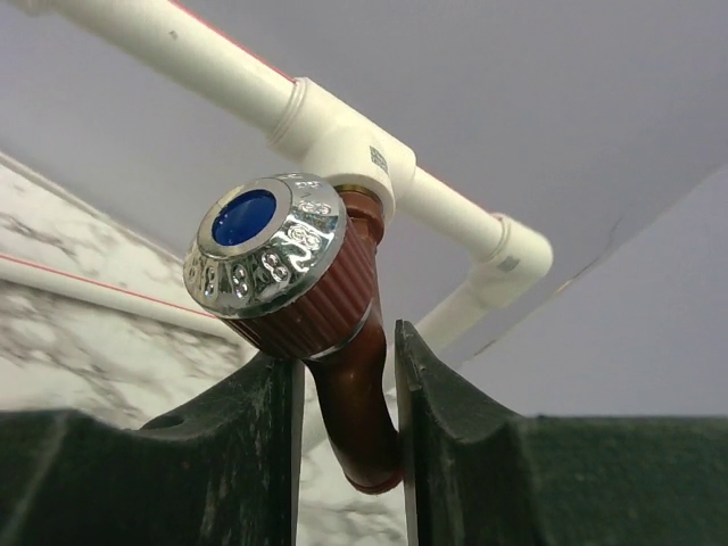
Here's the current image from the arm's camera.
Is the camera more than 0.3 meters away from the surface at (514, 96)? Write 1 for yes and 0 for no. 1
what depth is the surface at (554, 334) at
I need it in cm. about 60.2 centimeters
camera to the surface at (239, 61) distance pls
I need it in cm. about 15.8 centimeters
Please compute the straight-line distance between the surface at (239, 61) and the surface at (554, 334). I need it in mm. about 558 millimeters
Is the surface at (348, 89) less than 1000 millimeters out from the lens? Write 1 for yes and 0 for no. 1
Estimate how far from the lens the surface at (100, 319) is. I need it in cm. about 48.8 centimeters
